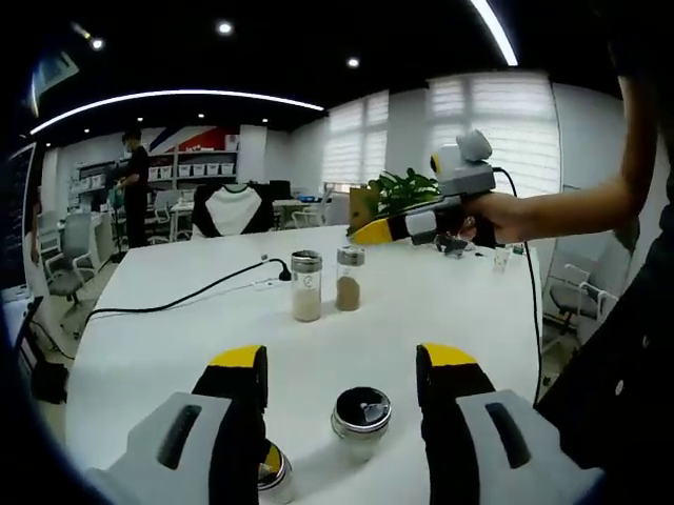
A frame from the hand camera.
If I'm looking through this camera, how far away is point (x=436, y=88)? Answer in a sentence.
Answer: It's about 2186 mm away.
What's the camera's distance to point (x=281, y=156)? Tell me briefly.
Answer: Around 5215 mm.
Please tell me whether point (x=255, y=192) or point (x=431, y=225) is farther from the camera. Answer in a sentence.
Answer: Point (x=255, y=192) is further.
